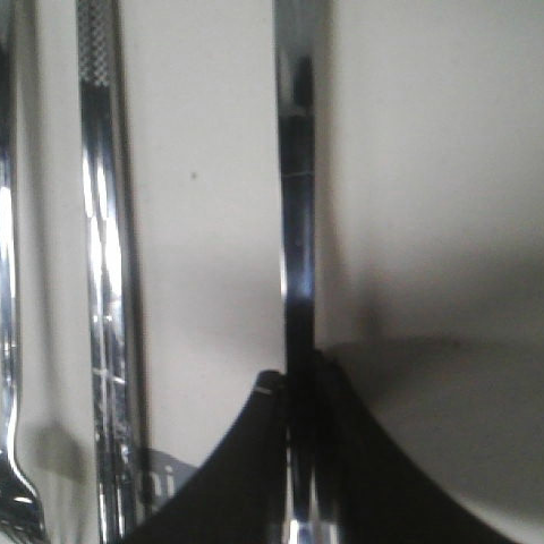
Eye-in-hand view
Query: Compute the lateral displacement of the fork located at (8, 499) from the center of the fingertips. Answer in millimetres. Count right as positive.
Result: -78
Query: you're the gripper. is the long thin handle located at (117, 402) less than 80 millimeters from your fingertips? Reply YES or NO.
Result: YES.
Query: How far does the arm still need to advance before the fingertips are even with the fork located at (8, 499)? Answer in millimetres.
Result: 19
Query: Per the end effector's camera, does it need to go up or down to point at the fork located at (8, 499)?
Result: down
